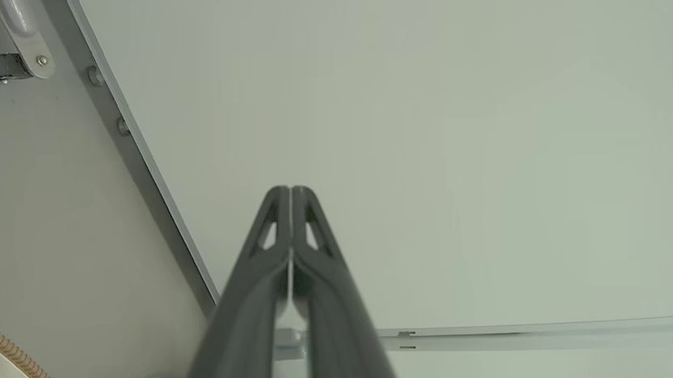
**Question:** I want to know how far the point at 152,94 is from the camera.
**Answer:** 60.4 centimetres

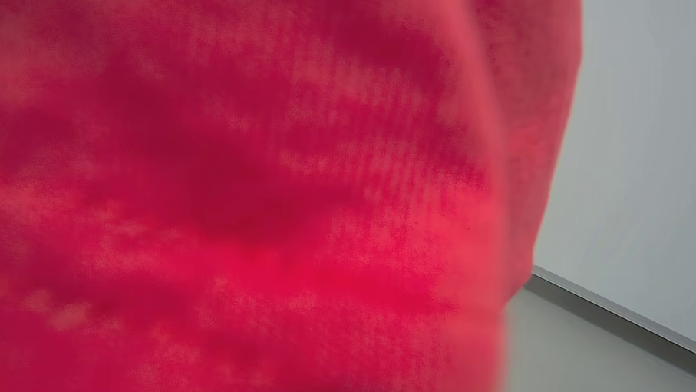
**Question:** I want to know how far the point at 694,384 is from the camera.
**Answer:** 58.3 centimetres

